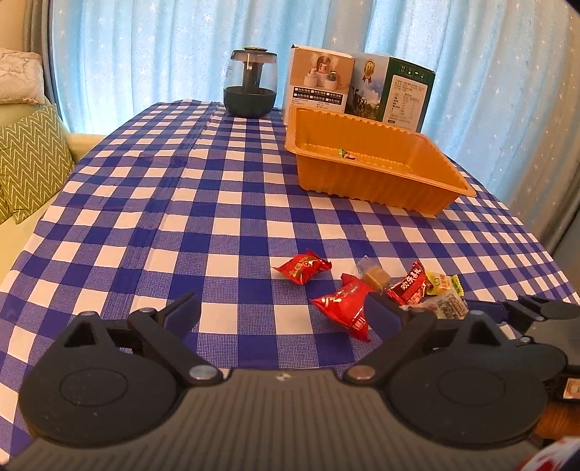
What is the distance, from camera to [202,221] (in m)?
0.272

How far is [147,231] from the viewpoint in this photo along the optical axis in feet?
0.807

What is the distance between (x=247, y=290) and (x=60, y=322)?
161 mm

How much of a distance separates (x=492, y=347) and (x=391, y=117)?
1.764ft

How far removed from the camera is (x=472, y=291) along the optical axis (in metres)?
0.241

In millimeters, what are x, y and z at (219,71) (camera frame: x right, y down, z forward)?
(-213, -533, 783)

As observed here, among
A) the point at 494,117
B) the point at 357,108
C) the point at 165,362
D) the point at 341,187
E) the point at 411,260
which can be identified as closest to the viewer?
the point at 165,362

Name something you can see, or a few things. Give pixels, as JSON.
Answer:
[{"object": "dark glass jar", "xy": [250, 86]}]

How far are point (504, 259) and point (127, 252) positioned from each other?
473 mm

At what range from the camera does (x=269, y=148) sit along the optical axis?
43.7 cm

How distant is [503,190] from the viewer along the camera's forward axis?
2.873 feet

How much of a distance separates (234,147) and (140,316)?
37.8cm

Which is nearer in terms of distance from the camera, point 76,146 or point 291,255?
point 291,255

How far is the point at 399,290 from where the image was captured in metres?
0.219

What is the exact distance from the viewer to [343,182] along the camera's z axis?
0.327 metres

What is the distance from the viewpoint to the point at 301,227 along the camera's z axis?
289 mm

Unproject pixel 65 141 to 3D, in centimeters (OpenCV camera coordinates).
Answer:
(-91.2, -36.8, 81.3)

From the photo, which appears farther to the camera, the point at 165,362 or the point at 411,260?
the point at 411,260
